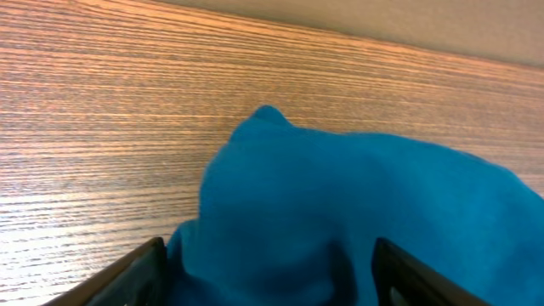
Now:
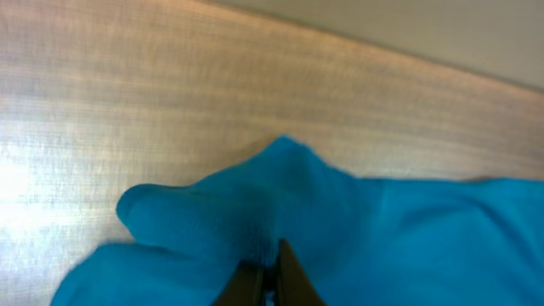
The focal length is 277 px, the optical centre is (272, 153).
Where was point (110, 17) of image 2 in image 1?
[63, 48]
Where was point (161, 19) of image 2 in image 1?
[145, 45]
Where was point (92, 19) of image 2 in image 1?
[30, 53]
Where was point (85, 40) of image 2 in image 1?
[16, 87]
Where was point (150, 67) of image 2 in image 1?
[129, 119]
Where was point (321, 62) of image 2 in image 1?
[386, 83]
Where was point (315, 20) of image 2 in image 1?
[371, 25]
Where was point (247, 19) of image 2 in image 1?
[274, 33]
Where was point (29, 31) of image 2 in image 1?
out of view
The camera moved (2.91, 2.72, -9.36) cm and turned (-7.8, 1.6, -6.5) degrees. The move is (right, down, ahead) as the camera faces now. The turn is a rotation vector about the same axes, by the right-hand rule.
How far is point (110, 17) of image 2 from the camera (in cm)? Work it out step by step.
Same point in image 1: (63, 48)
Lens distortion: small
Corrected for the turn = (63, 48) rotated by (7.8, -1.6, 6.5) degrees = (52, -27)
Parallax in x = 52 - 110 = -58 px
Pixels from centre = 52 - 272 = -220 px
Depth = (focal length * move right - pixels from centre * move ahead) / parallax = (277 * 2.91 - (-220) * (-9.36)) / (-58) = (806.07 - 2059.2) / (-58) = -1253.13 / (-58) = 21.6 cm
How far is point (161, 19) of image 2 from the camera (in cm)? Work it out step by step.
Same point in image 1: (145, 45)
Lens distortion: small
Corrected for the turn = (145, 45) rotated by (7.8, -1.6, 6.5) degrees = (143, -19)
Parallax in y = -19 - 19 = -38 px
Pixels from centre = -19 - 153 = -172 px
Depth = (focal length * move down - pixels from centre * move ahead) / parallax = (277 * 2.72 - (-172) * (-9.36)) / (-38) = (753.44 - 1609.92) / (-38) = -856.48 / (-38) = 22.5 cm
